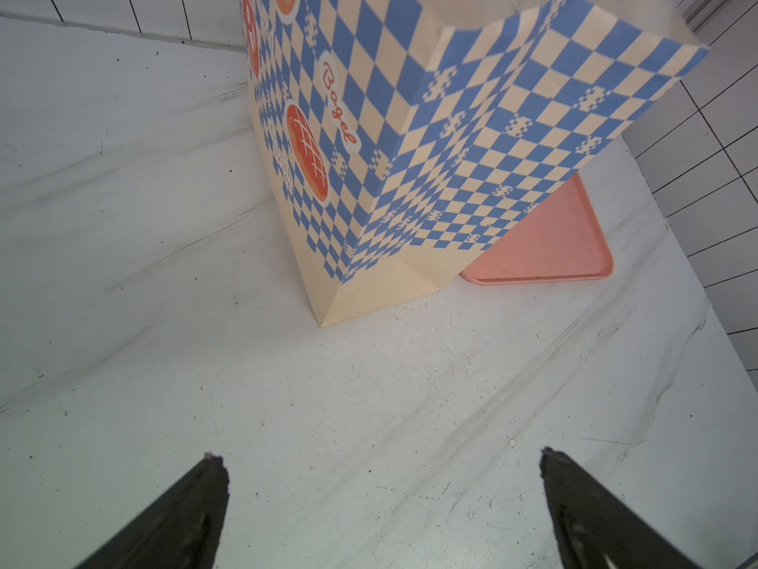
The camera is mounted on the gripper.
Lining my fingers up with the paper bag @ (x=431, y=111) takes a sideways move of 2.0 cm right.
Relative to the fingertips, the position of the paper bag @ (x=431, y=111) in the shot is higher.
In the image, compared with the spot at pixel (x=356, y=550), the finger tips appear higher.
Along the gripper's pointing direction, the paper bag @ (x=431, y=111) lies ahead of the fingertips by 6.0 cm.
